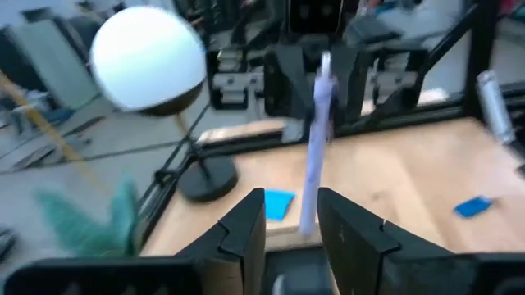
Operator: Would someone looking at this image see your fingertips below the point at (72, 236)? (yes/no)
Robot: no
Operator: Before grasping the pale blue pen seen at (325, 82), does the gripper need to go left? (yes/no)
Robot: no
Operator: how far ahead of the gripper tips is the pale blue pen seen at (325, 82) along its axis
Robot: 0.060 m
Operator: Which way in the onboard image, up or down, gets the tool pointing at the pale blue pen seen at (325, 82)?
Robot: up
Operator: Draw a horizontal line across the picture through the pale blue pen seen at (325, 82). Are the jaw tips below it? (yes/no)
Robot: yes
